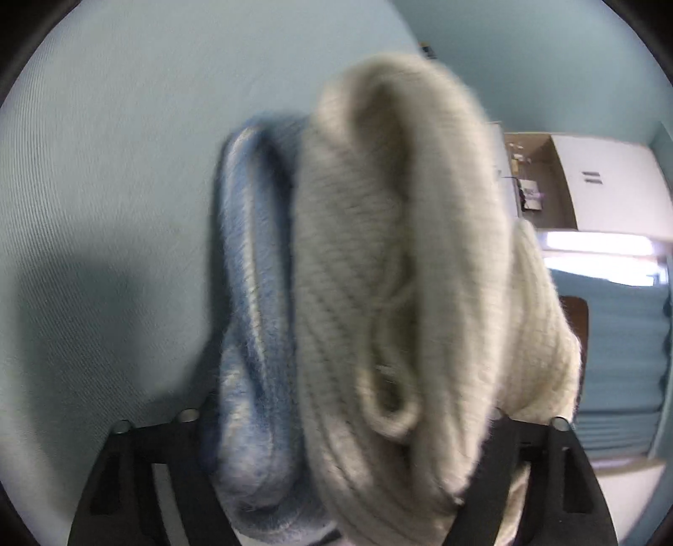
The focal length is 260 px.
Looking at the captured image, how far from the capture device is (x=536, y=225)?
1.44 meters

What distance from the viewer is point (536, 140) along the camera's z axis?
52.98 inches

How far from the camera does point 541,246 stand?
1.41 meters

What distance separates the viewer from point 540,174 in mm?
1430

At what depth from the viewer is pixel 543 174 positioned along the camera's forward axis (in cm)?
140.5

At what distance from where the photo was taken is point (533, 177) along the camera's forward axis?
148.0cm
